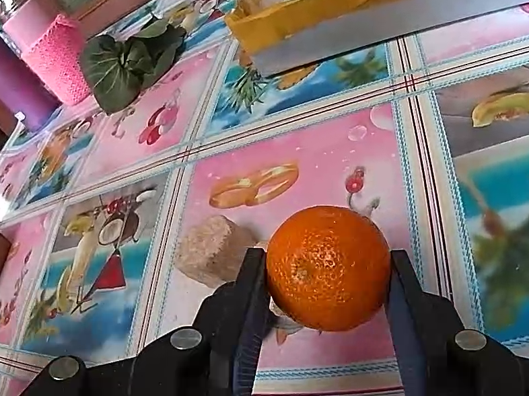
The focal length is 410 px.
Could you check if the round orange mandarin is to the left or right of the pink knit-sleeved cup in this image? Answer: Right.
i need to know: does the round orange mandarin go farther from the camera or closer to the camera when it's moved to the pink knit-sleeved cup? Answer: Farther.
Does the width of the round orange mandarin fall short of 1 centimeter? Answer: No.
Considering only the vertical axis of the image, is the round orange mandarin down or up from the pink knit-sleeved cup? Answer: Down.
